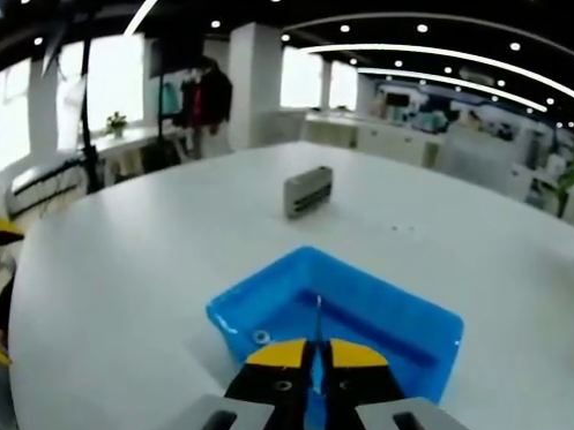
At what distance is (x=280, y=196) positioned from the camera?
50.2 centimetres

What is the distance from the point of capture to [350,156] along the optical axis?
898 millimetres

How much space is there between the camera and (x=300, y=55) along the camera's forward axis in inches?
183.08

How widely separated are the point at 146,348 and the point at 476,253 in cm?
46.9

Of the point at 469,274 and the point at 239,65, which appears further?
the point at 239,65

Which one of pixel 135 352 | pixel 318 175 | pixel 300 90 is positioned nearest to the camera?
pixel 135 352

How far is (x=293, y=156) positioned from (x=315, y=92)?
5.239 metres

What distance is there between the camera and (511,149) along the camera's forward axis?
97.4 cm

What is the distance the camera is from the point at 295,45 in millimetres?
4428

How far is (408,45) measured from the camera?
3.356m

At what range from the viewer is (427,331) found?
0.163m

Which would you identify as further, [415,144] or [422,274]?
[415,144]

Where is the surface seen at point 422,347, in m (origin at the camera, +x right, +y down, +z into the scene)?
(0.115, 0.117, 0.167)

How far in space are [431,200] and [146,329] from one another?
23.88 inches

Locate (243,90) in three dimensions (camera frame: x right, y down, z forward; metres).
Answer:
(-0.795, -2.119, 3.758)

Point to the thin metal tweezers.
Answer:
(318, 324)

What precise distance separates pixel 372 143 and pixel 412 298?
264.8cm

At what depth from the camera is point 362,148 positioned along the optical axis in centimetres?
263.7
